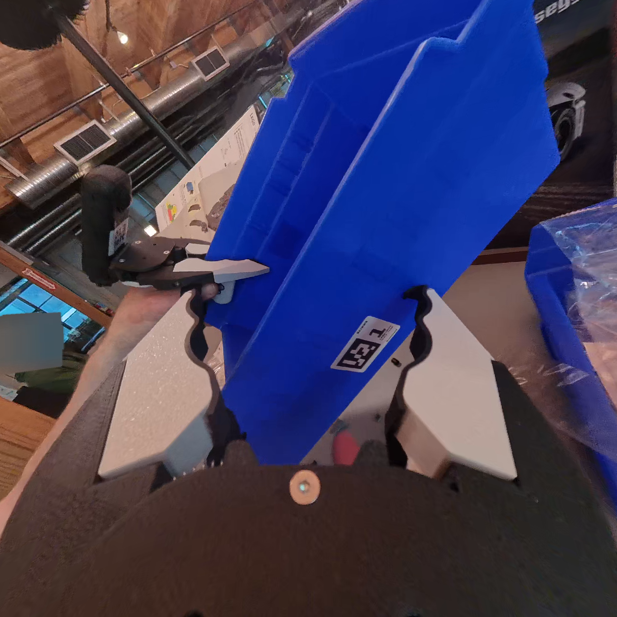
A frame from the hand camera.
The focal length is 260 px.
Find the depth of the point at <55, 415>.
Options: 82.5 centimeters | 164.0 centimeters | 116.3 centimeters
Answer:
116.3 centimeters
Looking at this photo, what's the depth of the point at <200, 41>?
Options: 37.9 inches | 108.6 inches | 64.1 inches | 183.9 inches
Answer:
183.9 inches
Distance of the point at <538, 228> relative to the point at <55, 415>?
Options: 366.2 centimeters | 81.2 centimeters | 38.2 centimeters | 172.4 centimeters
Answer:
172.4 centimeters
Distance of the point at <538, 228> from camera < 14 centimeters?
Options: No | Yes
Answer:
No
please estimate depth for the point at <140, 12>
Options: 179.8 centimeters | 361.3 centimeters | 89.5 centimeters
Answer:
361.3 centimeters
